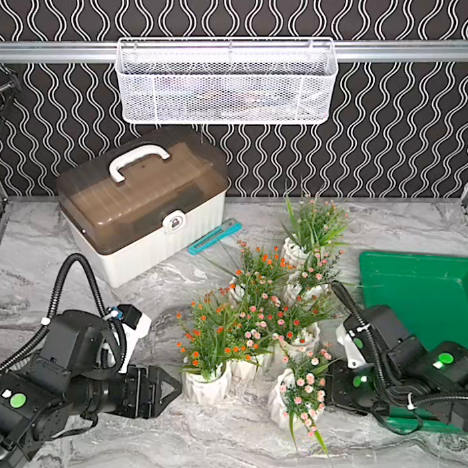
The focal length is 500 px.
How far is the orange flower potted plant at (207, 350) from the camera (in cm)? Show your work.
Edge pixels: (207, 295), (207, 404)
Actual size ~ 19.1 cm
Apparent size = 404 - 295 = 109 px
Depth = focal length * actual size / apparent size = 500 * 19.1 / 109 = 87.6 cm
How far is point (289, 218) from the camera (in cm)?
103.2
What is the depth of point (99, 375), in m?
0.627
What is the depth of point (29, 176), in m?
1.221
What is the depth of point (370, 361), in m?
0.641
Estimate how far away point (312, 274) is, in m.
0.914
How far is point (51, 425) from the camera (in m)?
0.527
